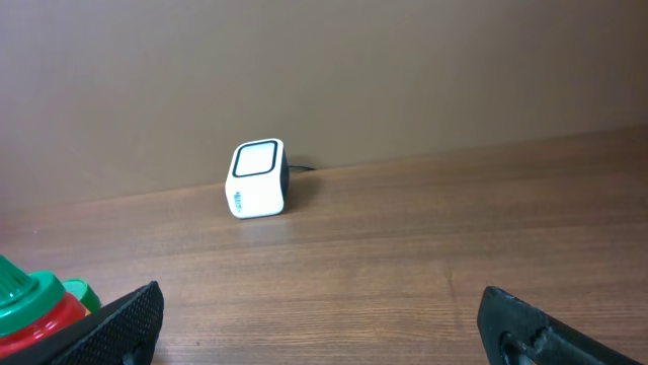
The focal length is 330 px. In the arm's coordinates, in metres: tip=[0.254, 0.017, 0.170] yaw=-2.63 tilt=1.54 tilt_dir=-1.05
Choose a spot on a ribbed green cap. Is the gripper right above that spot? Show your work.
Ribbed green cap: at (32, 292)
Where the gripper would land: below the picture
Error right in the picture ≈ -0.245 m
Error up in the picture ≈ 0.118 m
Picture right, in the arm's axes = (cos(yaw), sin(yaw)) = (cos(-2.63), sin(-2.63)) = (-0.872, -0.490)
Picture up, in the arm's axes = (-sin(yaw), cos(yaw)) = (0.490, -0.872)
Move = error right × picture right + error up × picture up = -0.245 × (-0.872, -0.490) + 0.118 × (0.490, -0.872) = (0.271, 0.017) m
New position = tip + move = (0.254, 0.017) + (0.271, 0.017) = (0.525, 0.034) m
Length of the move = √(0.271² + 0.017²) = 0.272 m
Lined up (within 0.02 m)? 0.272 ≥ 0.02, so no
